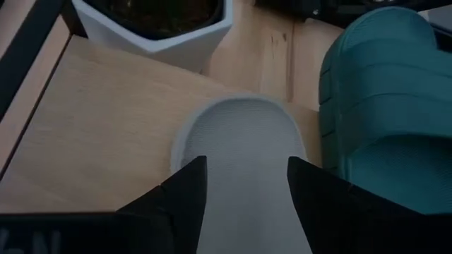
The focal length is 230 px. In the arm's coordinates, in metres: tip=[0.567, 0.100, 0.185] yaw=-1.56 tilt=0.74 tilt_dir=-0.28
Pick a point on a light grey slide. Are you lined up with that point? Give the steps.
Light grey slide: at (244, 151)
Spot straight below the gripper: (231, 177)
Offset right in the image ≈ 0.008 m
Offset up in the image ≈ 0.016 m
Image right, in the arm's axes = (cos(yaw), sin(yaw)) = (cos(-1.56), sin(-1.56)) = (0.011, -1.000)
Image up, in the arm's axes = (-sin(yaw), cos(yaw)) = (1.000, 0.011)
Move = offset right × image right + offset up × image up = 0.008 × (0.011, -1.000) + 0.016 × (1.000, 0.011) = (0.016, -0.008) m
New position = tip + move = (0.567, 0.100) + (0.016, -0.008) = (0.583, 0.092) m
Distance to move = √(0.016² + (-0.008)²) = 0.018 m
Lined up (within 0.02 m)? 0.018 < 0.02, so yes
